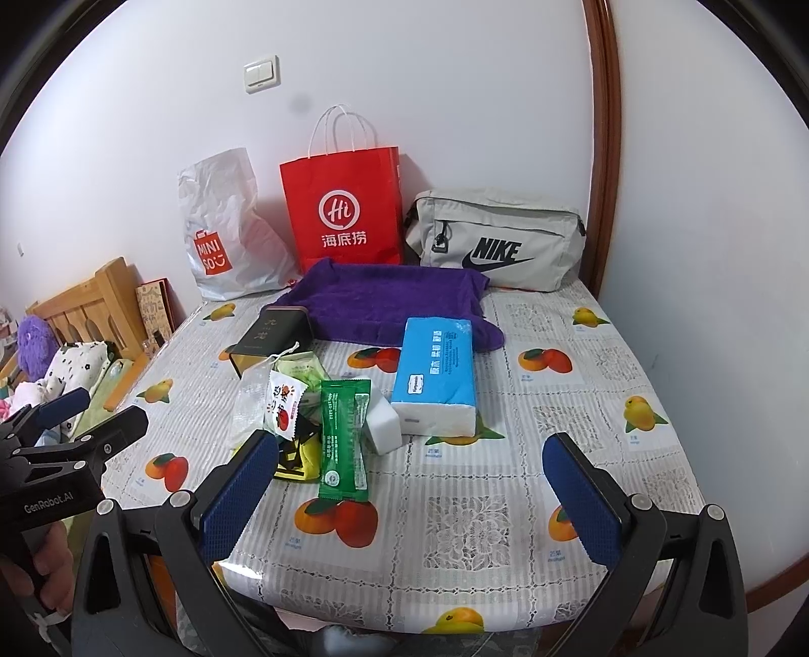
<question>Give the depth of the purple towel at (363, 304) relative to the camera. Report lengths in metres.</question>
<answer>Roughly 0.570 metres</answer>
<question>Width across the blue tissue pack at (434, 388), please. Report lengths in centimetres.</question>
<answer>Roughly 8.5 centimetres</answer>
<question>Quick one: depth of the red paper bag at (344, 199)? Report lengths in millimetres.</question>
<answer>Roughly 564 millimetres</answer>
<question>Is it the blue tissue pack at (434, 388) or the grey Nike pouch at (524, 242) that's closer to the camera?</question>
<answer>The blue tissue pack</answer>
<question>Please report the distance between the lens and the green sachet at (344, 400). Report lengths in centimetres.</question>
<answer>Roughly 31.0 centimetres</answer>
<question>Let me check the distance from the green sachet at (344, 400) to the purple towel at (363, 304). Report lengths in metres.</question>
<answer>Roughly 0.291 metres</answer>
